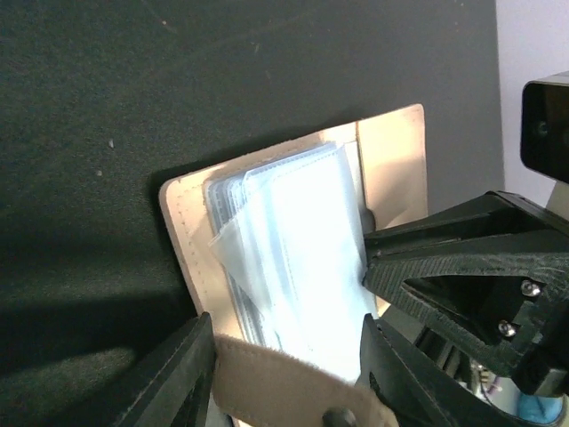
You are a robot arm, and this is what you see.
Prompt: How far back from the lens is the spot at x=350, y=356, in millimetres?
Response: Depth: 152 millimetres.

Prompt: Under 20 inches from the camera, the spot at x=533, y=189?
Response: No

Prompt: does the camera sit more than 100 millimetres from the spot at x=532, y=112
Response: Yes

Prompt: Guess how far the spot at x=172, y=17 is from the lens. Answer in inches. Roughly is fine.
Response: That's 4 inches.

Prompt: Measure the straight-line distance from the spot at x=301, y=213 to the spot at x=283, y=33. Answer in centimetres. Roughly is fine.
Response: 7 centimetres or so.

